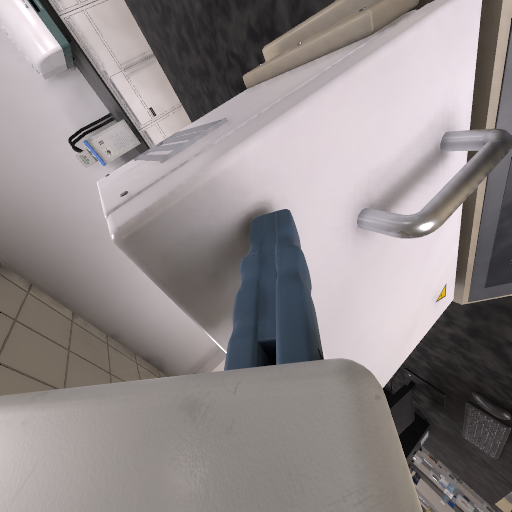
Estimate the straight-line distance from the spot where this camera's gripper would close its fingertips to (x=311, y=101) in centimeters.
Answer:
8.1

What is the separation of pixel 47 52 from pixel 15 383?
2625 mm

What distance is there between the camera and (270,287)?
0.287ft

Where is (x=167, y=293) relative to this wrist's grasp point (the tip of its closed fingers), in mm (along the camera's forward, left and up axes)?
(0, 60, -36)

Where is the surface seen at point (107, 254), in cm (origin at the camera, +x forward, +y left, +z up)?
(330.0, 203.5, 2.1)

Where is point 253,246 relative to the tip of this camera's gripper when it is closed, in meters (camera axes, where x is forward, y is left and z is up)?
(-0.024, 0.011, -0.011)

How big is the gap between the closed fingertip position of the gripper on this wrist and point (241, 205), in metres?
0.02

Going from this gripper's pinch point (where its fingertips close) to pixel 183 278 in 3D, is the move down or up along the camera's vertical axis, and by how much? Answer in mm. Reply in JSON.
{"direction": "down", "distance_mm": 28}

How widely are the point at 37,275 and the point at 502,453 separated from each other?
4286 mm

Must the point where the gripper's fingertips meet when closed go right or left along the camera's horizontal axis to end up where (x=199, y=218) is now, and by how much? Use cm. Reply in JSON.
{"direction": "left", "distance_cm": 4.1}

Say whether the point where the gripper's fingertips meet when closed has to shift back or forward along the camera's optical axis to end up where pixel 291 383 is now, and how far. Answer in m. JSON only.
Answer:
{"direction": "back", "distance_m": 0.086}

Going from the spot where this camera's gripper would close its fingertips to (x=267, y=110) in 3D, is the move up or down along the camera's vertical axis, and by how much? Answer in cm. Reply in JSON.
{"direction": "up", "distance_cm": 8.8}

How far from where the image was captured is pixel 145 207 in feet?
0.39

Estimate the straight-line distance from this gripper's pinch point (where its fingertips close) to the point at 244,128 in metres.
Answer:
0.07

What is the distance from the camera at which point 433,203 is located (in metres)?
0.17

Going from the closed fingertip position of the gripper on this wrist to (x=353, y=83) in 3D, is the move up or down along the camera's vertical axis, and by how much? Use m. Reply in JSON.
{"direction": "up", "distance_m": 0.096}

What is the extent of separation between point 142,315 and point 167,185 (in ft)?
13.89

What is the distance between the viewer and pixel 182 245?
129 millimetres

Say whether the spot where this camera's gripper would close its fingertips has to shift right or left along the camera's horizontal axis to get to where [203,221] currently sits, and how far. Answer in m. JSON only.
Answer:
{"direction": "left", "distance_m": 0.039}

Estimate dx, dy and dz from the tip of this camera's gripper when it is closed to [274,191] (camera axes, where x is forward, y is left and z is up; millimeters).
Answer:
(14, -1, 25)
